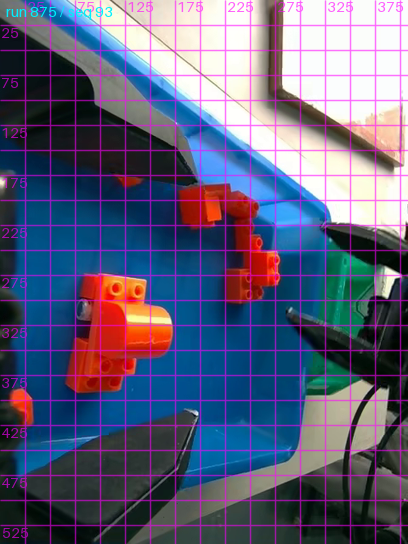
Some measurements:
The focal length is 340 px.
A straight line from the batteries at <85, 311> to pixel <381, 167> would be 21.4 in long.
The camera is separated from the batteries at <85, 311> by 8.0 in.
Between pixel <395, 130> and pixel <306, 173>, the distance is 10.2 in.
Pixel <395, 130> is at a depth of 20.9 in.
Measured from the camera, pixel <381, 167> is 21.6 in away.
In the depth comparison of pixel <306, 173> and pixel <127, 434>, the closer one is pixel <127, 434>.
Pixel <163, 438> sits 3.3 in from the camera.
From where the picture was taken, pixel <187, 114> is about 7.8 in away.
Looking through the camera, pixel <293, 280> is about 12.7 in away.
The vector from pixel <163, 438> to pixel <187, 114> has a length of 7.0 in.
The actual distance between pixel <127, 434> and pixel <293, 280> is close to 10.3 in.
